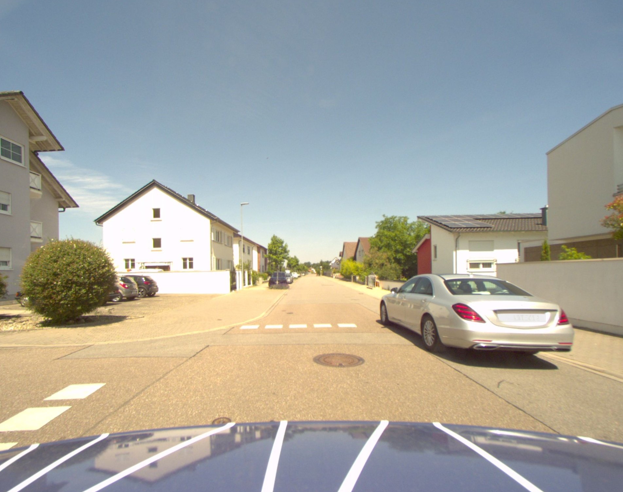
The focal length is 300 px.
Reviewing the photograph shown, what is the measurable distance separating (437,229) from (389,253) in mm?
12686

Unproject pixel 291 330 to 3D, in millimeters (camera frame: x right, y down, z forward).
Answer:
(-630, 2551, 8741)

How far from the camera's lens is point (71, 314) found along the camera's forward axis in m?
7.78

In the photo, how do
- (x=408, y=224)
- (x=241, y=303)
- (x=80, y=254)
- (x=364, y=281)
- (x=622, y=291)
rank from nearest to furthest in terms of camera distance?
1. (x=622, y=291)
2. (x=80, y=254)
3. (x=241, y=303)
4. (x=364, y=281)
5. (x=408, y=224)

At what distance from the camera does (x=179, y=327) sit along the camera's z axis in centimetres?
899

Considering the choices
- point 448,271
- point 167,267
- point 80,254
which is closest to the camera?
point 80,254

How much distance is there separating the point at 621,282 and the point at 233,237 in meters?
32.8

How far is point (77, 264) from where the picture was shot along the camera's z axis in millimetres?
7786

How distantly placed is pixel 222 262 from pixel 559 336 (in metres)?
29.5

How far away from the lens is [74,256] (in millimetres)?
7832

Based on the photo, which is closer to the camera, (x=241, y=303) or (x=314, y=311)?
(x=314, y=311)

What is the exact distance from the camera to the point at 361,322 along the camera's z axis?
33.8 ft

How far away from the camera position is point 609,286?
7529mm

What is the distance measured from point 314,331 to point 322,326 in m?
0.86

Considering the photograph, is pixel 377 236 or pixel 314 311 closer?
pixel 314 311

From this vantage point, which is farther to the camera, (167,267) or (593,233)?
(167,267)

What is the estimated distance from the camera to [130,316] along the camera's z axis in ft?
36.2

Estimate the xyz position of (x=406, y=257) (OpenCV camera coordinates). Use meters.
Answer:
(13.23, 1.80, 43.54)

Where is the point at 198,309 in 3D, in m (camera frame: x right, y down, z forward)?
(-5.35, 2.98, 13.38)

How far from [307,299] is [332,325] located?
32.7 ft

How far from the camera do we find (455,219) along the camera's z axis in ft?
86.6

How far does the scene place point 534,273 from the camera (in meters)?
9.78

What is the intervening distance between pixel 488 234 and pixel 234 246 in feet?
95.7
